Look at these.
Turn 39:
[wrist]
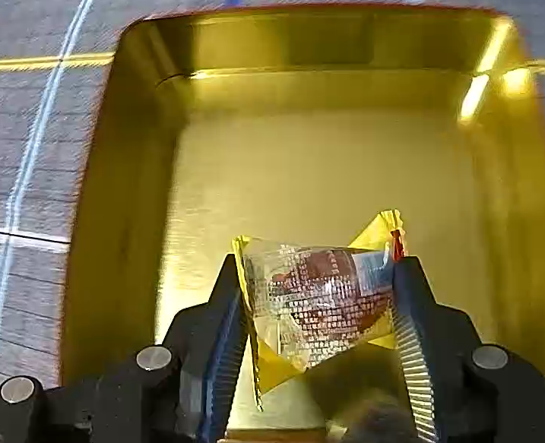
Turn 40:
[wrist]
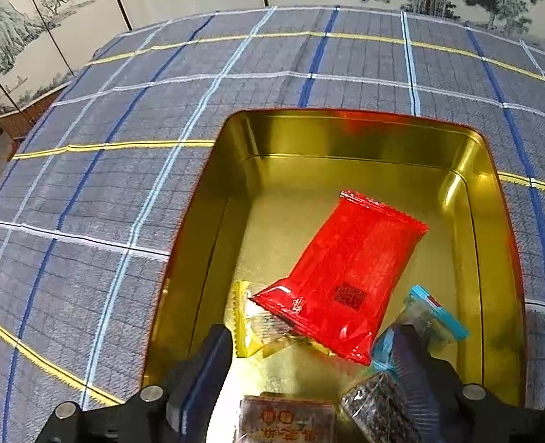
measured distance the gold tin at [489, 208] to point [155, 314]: 197mm
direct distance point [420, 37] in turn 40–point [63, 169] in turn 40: 471mm
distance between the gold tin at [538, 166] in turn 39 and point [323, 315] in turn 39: 112mm
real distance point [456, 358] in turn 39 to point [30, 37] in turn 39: 306mm
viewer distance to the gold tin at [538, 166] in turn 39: 161mm
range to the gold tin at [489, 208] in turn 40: 159mm
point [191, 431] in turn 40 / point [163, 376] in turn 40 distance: 86mm
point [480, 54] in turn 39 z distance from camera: 193mm
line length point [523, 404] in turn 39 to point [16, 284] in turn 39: 226mm
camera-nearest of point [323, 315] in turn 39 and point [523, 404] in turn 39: point [523, 404] in turn 39
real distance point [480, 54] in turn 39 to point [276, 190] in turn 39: 116mm
